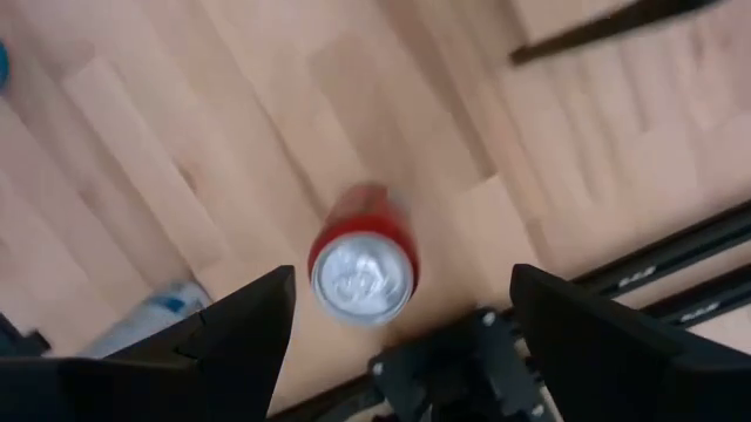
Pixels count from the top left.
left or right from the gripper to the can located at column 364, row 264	Left.
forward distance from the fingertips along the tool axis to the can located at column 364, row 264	8 centimetres.
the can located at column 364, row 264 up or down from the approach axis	Down.
